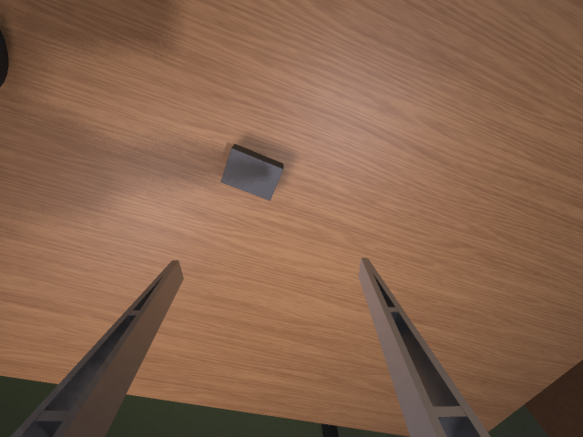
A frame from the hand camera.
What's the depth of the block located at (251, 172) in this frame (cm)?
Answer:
about 23.2 cm
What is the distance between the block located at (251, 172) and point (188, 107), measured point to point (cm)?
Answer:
about 7.8 cm
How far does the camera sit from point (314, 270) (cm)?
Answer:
about 31.1 cm
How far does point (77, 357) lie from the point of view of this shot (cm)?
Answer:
about 36.3 cm
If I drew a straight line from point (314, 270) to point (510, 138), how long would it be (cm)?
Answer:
about 24.1 cm
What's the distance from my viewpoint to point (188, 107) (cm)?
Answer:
about 22.4 cm
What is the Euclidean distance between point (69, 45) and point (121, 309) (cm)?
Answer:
about 28.5 cm
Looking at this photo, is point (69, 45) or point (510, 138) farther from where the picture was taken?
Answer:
point (510, 138)
